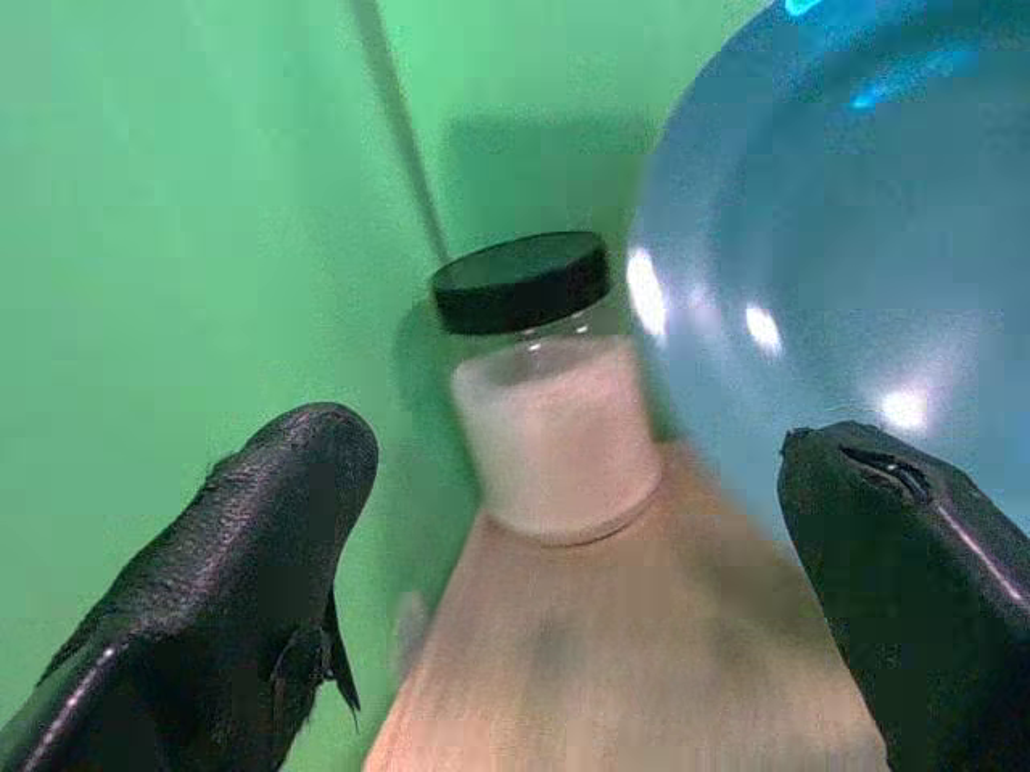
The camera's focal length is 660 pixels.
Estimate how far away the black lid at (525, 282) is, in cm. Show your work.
Physical span: about 9.4 cm
Edges: (437, 305), (608, 262)
Span in the image = sqrt((608 - 437)^2 + (305 - 262)^2) = 176 px
Depth = focal length * physical span / span in the image = 660 * 9.4 / 176 = 35.2 cm
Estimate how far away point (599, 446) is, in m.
0.375
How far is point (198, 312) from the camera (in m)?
0.248
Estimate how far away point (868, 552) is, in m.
0.077
